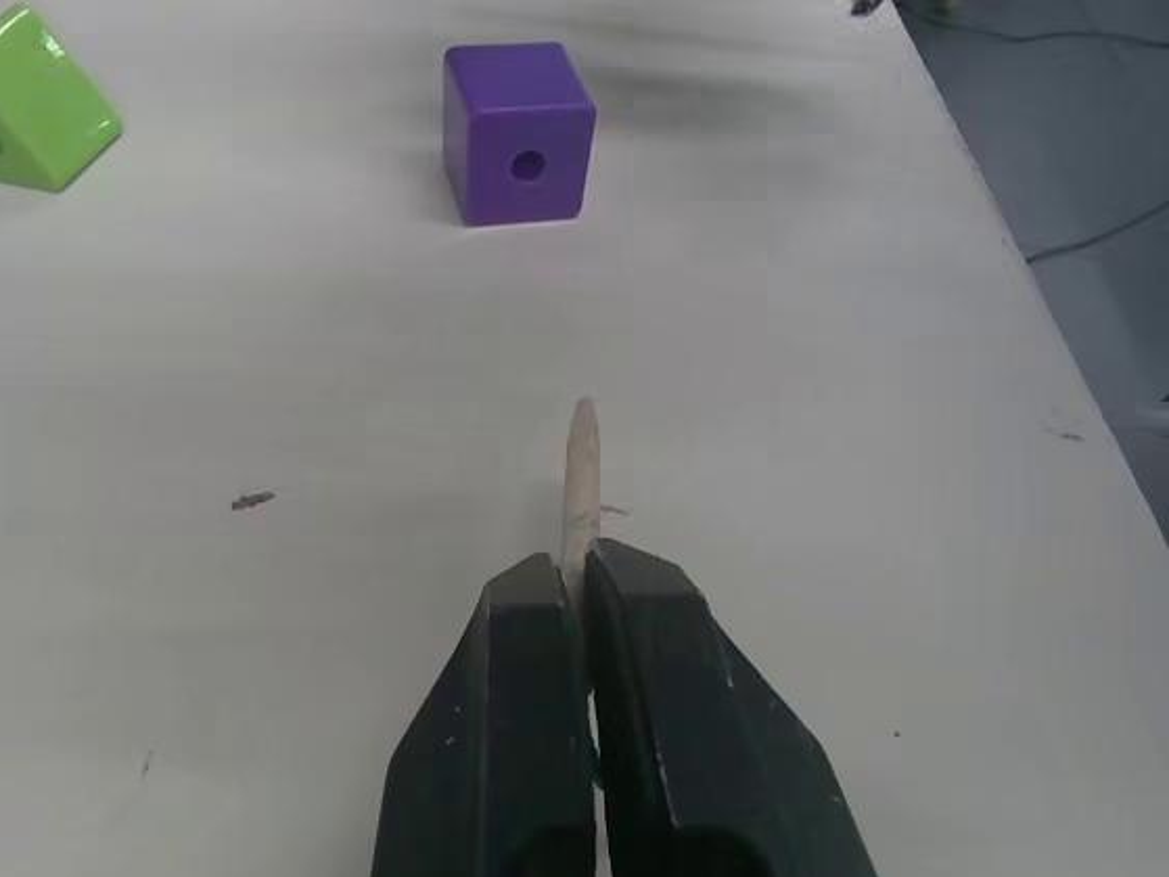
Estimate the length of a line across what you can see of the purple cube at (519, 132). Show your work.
True size ≈ 3.9 cm
Endpoints: (519, 45), (519, 220)
Apparent size = 220 - 45 = 175 px
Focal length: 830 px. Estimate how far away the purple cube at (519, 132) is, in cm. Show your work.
Distance = focal length * true size / apparent size = 830 * 3.9 / 175 = 18.5 cm
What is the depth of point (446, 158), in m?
0.202
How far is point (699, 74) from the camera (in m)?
0.253
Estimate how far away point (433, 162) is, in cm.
21.7
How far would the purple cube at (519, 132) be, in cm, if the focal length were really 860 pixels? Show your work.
Distance = focal length * true size / apparent size = 860 * 3.9 / 175 = 19.2 cm
